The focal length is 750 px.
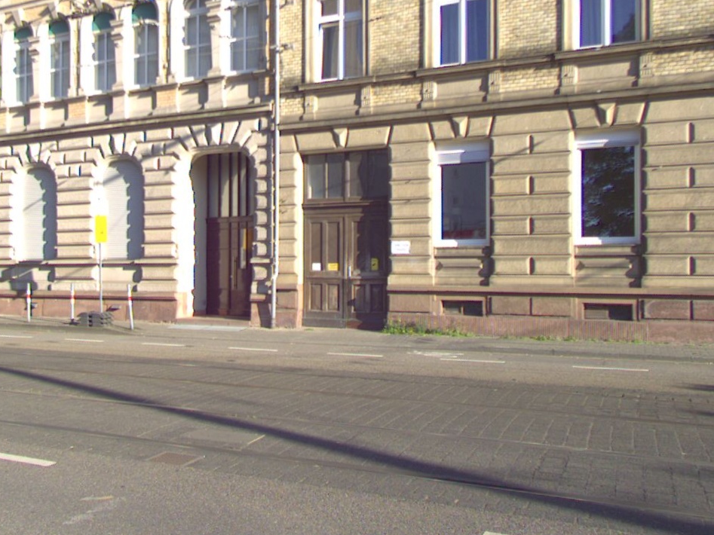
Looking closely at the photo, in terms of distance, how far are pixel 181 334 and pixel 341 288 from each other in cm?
376

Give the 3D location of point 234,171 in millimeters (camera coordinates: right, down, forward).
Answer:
(-3134, -2386, 18954)

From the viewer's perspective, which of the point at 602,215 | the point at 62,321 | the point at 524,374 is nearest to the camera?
the point at 524,374

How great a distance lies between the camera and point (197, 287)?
744 inches

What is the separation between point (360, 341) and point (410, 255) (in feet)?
7.13

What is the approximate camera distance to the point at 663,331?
14.8m

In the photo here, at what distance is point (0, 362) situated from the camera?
11313mm

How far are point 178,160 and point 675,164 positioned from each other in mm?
10453

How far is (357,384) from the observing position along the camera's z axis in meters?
9.68

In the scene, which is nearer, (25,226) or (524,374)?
(524,374)

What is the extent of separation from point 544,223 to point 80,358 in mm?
9114

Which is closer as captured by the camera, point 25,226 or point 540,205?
point 540,205

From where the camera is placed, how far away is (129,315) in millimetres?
18351

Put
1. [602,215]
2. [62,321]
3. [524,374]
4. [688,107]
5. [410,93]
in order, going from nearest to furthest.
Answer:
[524,374]
[688,107]
[410,93]
[62,321]
[602,215]

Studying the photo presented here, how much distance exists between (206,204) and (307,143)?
381 cm

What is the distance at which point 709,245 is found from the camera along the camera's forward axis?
1466 centimetres

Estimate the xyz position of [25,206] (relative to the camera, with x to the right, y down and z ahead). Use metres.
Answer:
(-9.27, -1.65, 19.84)

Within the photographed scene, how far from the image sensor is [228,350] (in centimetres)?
1394

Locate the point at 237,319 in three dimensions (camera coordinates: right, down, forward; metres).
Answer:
(-2.91, 1.24, 18.20)

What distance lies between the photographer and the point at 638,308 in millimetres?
15055

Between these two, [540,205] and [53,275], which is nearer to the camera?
[540,205]

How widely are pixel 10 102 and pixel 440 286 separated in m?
13.1

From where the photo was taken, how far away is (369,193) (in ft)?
55.3
